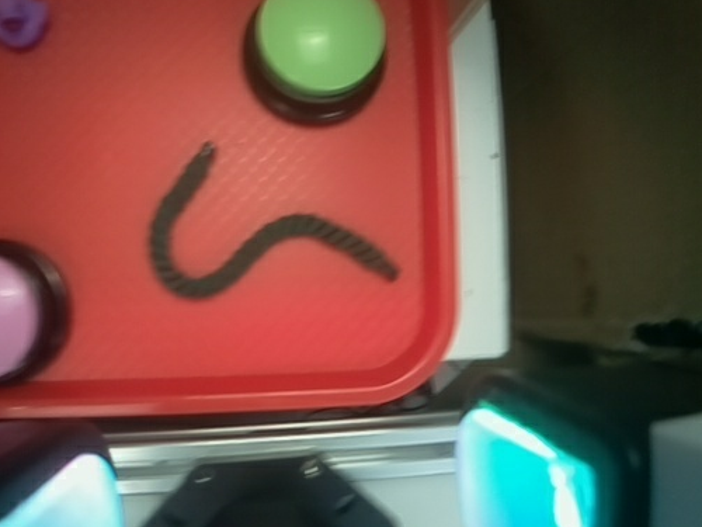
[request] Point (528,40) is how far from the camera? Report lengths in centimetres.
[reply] Approx. 31.8cm
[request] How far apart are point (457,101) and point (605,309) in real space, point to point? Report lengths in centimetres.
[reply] Approx. 16.6cm
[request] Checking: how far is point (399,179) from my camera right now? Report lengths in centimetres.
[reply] Approx. 29.9cm
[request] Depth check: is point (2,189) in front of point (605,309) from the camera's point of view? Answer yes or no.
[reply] Yes
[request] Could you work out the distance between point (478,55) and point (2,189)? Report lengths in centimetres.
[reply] Approx. 31.2cm
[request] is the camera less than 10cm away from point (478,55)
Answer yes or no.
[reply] No
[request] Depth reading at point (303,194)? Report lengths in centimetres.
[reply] Approx. 28.5cm
